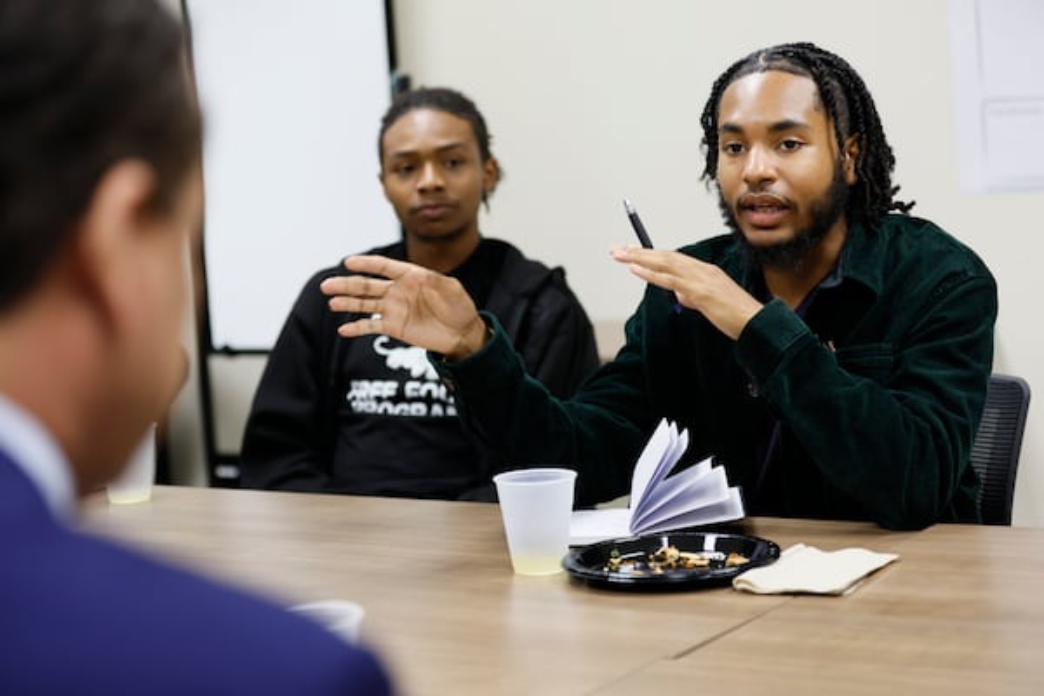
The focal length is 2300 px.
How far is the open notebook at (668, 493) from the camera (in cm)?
213.9
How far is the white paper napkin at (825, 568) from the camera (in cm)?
193.0
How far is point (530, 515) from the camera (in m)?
2.024
